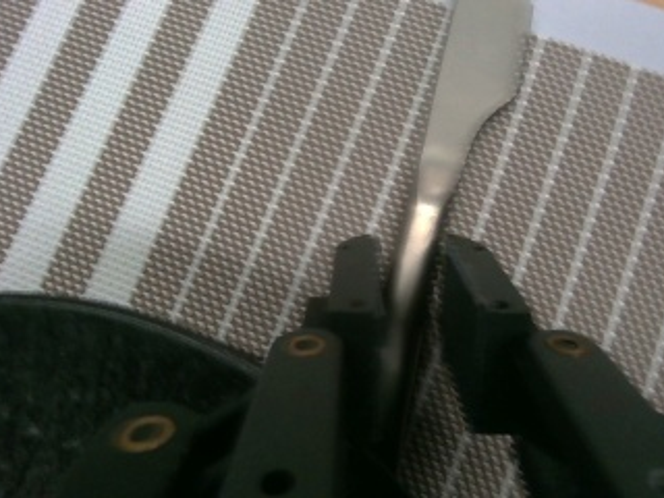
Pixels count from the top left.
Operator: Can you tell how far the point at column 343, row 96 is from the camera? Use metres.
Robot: Looks like 0.119 metres.
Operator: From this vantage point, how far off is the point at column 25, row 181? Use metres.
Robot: 0.122 metres from the camera.
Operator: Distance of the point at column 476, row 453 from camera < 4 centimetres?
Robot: nope
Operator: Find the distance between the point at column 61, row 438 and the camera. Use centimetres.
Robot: 9.1 centimetres from the camera.
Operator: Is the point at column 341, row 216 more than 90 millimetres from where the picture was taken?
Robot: yep
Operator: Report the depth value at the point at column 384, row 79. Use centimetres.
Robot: About 11.8 centimetres.
